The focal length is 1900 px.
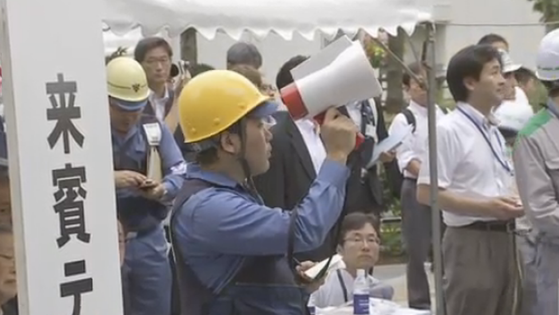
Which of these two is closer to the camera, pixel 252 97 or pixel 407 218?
pixel 252 97

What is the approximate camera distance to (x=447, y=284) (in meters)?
9.81

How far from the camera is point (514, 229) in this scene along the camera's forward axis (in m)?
9.57

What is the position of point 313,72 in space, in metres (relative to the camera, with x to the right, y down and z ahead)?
(0.12, -0.30, 6.67)

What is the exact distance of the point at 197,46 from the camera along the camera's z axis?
50.3 ft

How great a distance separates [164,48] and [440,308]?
282cm

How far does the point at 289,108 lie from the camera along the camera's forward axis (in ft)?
21.9

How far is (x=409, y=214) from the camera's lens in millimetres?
12538

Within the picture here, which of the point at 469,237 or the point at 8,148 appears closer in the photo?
the point at 8,148

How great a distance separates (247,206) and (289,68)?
13.3 feet

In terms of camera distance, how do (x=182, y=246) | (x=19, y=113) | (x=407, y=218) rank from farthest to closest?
(x=407, y=218)
(x=182, y=246)
(x=19, y=113)

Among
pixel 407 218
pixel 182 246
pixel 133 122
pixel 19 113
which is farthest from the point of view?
pixel 407 218

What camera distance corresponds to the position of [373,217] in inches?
404

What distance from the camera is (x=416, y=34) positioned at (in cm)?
1021

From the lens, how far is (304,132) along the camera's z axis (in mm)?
10289

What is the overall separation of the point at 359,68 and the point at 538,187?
7.97 ft

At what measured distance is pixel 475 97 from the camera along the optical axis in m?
9.77

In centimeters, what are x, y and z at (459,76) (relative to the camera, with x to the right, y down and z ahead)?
(94, -42, 989)

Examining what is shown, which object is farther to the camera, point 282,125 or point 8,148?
point 282,125

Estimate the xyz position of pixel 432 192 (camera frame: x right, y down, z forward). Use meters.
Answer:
(0.76, 0.17, 9.36)

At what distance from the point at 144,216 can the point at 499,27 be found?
278 inches

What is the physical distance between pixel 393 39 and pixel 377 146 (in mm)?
2675

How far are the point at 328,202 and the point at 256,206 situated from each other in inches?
8.9
